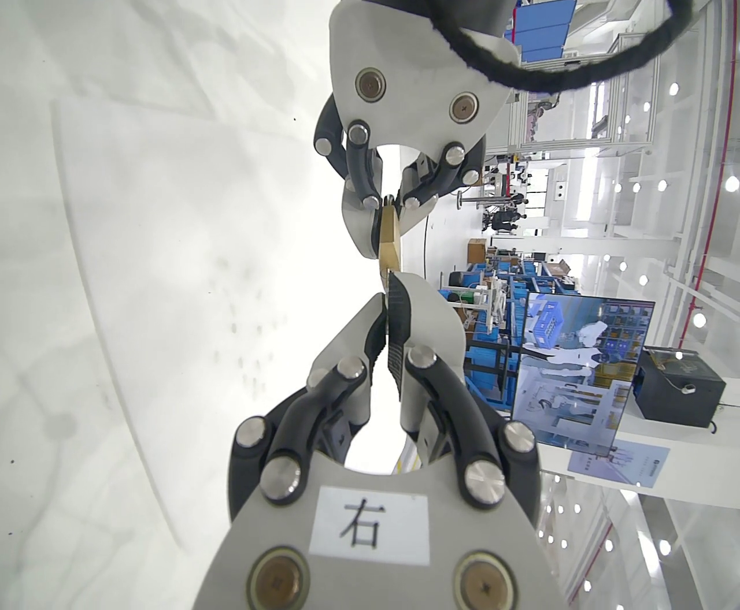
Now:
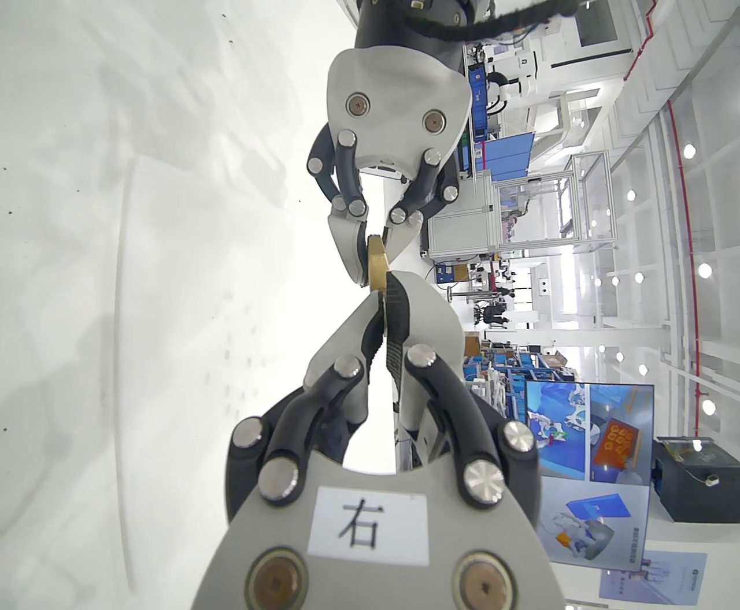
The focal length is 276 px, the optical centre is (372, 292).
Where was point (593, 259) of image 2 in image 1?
[618, 163]
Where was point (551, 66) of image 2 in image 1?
out of view
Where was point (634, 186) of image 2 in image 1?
[679, 78]
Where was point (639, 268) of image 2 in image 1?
[665, 175]
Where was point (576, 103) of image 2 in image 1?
out of view
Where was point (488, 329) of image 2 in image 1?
[495, 235]
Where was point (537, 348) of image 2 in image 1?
[542, 255]
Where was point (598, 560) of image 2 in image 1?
[570, 442]
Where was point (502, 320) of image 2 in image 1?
[511, 226]
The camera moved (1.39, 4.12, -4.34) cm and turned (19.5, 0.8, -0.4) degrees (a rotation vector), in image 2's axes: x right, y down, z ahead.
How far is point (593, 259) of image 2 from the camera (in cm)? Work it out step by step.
In image 1: (618, 163)
Lens distortion: too large to triangulate
Estimated depth ≈ 597.9 cm
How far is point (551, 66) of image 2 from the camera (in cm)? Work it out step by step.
In image 1: out of view, so can't triangulate
Estimated depth ≈ 508.6 cm
